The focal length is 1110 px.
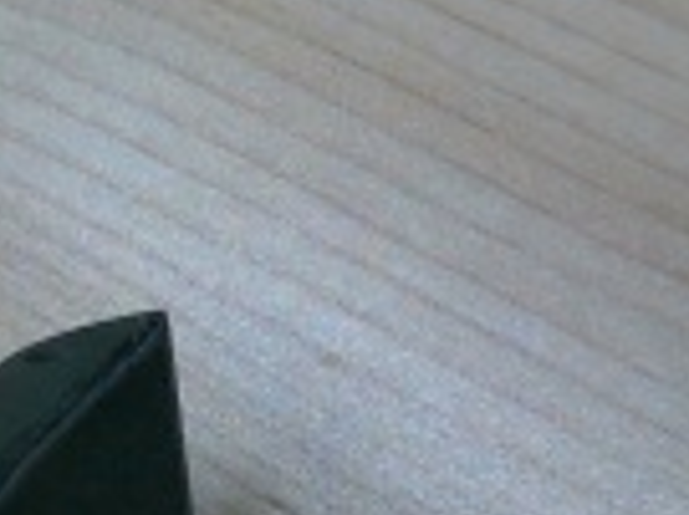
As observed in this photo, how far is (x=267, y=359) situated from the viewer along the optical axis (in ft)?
0.368

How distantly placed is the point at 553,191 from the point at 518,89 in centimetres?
1.4

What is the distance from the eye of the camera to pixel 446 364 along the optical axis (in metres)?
0.108

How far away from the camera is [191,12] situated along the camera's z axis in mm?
135

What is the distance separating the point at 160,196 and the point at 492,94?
0.037 metres

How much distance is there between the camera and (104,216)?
124 millimetres

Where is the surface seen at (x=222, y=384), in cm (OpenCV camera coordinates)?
(-1.1, 1.2, 11.2)

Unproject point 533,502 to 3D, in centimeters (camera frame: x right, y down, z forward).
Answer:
(1.7, 2.2, 10.0)

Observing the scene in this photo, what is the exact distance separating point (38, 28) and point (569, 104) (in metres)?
0.062

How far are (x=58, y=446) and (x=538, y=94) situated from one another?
2.68 inches

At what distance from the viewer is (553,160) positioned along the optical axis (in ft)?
0.383

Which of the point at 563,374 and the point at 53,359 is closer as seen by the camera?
the point at 53,359

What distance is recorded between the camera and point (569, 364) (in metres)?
0.105

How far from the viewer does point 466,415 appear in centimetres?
10.5

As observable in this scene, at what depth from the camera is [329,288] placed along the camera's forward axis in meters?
0.115

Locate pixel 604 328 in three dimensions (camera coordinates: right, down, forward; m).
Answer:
(0.025, 0.007, 0.106)

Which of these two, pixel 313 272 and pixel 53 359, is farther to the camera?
pixel 313 272

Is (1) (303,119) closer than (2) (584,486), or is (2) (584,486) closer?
(2) (584,486)

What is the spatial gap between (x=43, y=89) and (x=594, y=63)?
61 millimetres

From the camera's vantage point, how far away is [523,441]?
10.3cm

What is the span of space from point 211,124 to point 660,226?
50 mm
